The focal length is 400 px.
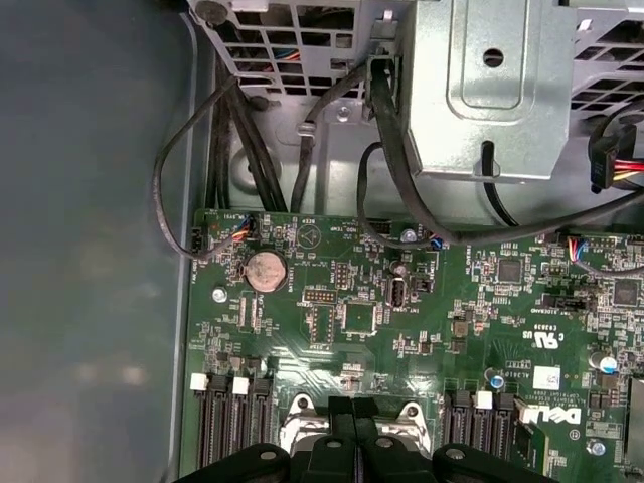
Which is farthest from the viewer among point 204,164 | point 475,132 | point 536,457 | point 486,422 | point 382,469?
point 204,164

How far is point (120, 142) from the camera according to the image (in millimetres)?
138

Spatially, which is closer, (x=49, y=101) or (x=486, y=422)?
(x=49, y=101)

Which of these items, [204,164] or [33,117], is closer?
[33,117]

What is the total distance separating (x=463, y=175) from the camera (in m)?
0.12

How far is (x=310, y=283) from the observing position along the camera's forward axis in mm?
204

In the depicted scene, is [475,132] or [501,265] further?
[501,265]

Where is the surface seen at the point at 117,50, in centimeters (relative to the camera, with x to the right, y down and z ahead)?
(-6.9, -6.6, 13.2)

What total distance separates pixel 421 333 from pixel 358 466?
104mm

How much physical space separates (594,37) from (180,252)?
0.18m

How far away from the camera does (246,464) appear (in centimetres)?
9.3

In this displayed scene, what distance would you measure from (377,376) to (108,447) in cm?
12.2

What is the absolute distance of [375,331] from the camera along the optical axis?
203 millimetres

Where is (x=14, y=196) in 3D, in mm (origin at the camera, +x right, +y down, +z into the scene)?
(-72, -12, 92)

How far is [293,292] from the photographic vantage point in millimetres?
204

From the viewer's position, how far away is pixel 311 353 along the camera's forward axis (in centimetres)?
20.4

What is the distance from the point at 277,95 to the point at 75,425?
0.560 feet

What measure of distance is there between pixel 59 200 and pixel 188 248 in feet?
0.31

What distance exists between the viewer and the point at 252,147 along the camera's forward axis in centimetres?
21.3

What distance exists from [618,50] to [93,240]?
0.20m

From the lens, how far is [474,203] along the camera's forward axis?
0.700 feet

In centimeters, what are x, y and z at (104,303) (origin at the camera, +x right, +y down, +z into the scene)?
(-7.5, 1.9, 13.5)

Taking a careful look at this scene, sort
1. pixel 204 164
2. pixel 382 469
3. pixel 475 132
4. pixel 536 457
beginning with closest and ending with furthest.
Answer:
pixel 382 469 → pixel 475 132 → pixel 536 457 → pixel 204 164
